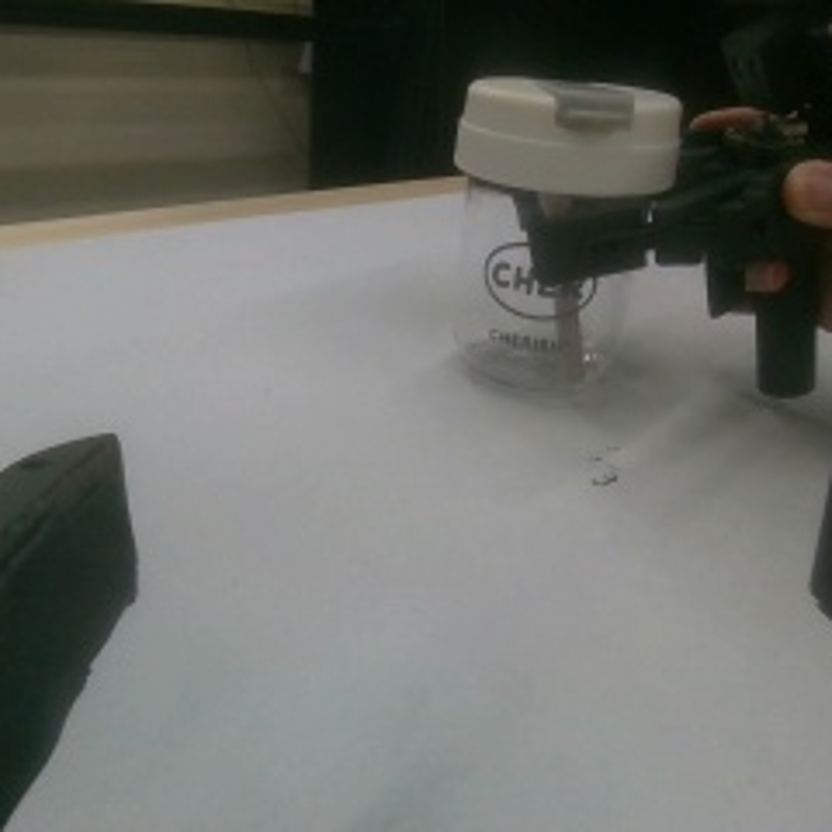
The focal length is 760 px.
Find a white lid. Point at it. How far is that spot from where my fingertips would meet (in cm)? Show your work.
Where the fingertips would meet: pixel (463, 466), depth ≈ 11.4 cm
White lid: pixel (580, 140), depth ≈ 25.3 cm
Ahead = object depth − fingertip depth = 25.3 − 11.4 = 13.9 cm
Right of the fingertips ≈ 5.1 cm
Down from the fingertips ≈ -10.0 cm
Total distance = √(ahead² + right² + down²) = √(13.9² + 5.1² + (-10.0)²) = 17.9 cm
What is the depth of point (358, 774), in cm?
15.9
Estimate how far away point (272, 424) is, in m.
0.272
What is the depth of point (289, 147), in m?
1.904
